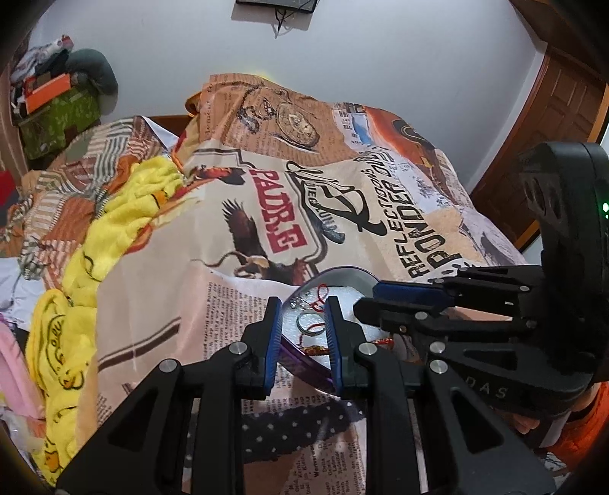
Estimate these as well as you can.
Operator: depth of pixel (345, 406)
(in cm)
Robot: 13.8 cm
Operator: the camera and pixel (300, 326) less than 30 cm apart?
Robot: yes
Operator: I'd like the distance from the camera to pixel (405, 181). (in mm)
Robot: 381 mm
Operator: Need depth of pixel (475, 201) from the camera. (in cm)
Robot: 179.8 cm
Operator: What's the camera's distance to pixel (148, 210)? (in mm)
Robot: 259 mm
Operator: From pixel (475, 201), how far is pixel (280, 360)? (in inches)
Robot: 94.2 in
